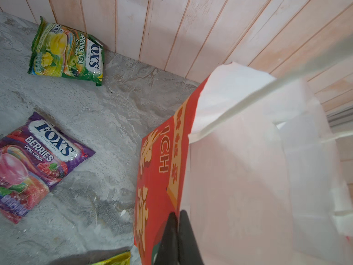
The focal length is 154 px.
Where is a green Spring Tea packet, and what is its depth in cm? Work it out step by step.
Position in the image: (66, 53)
Endpoints: (64, 77), (73, 29)
Span in pixels = √((73 - 64)² + (77 - 29)²) = 49 px
True span ≈ 11.0 cm
Depth = focal length · true span / span in pixels = 154 · 11.0 / 49 = 34.6 cm
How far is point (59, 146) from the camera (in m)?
0.297
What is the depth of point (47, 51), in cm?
34.0
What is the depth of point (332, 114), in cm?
56.1
